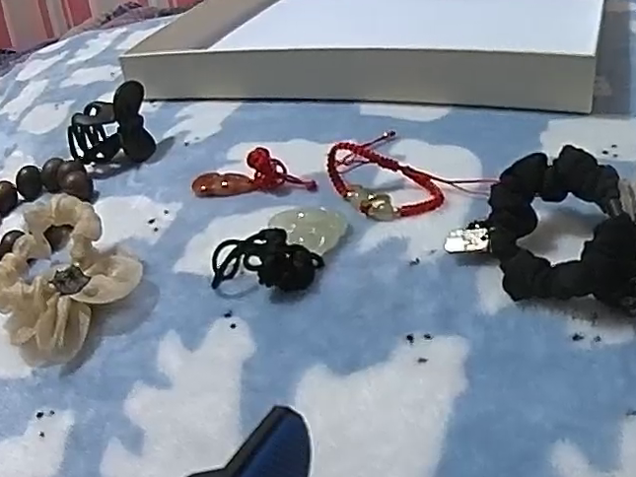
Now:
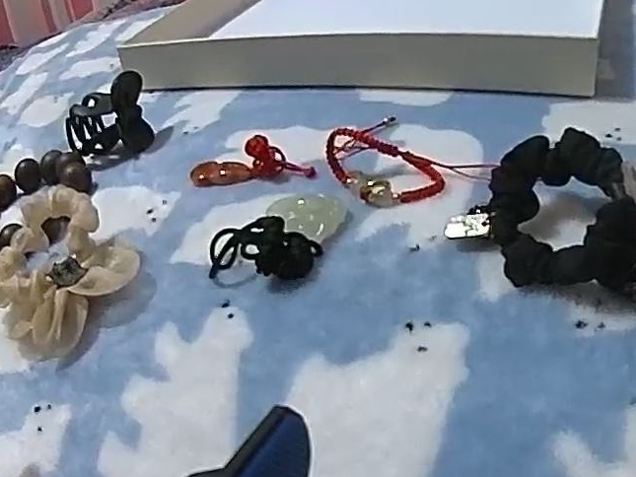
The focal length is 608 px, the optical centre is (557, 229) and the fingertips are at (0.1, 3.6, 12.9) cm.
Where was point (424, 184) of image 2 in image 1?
[423, 198]
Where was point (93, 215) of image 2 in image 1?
[96, 223]
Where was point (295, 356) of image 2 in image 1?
[298, 366]
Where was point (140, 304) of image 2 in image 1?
[143, 312]
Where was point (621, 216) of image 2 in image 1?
[618, 232]
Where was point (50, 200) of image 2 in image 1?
[54, 208]
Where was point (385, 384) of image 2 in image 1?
[387, 395]
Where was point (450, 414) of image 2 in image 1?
[450, 424]
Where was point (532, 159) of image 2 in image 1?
[531, 175]
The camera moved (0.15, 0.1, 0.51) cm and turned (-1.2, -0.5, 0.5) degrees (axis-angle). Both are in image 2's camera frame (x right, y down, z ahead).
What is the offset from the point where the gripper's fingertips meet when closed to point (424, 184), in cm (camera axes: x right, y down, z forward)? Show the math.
Match in image 1: (423, 198)
Lens distortion: small
With the camera's turn undone = (423, 198) rotated by (1.2, 0.5, -0.5) degrees = (428, 186)
Disparity in x = 428 − 424 = 4 px, too small to triangulate
Depth by eye ≈ 26.3 cm
Right of the camera ≈ -5.9 cm
Down from the camera ≈ -2.0 cm
From the fingertips = (right, down, depth) − fingertips = (-5.9, -2.0, 26.3) − (0.1, 3.6, 12.9) = (-6.0, -5.6, 13.4) cm
Would the fingertips close on that exact spot? no
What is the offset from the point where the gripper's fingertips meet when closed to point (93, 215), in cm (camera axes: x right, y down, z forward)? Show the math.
Match in image 1: (96, 223)
Lens distortion: too large to triangulate
Depth by eye ≈ 20.1 cm
Right of the camera ≈ -19.5 cm
Down from the camera ≈ -0.6 cm
From the fingertips = (right, down, depth) − fingertips = (-19.5, -0.6, 20.1) − (0.1, 3.6, 12.9) = (-19.6, -4.2, 7.2) cm
Would the fingertips close on that exact spot? no
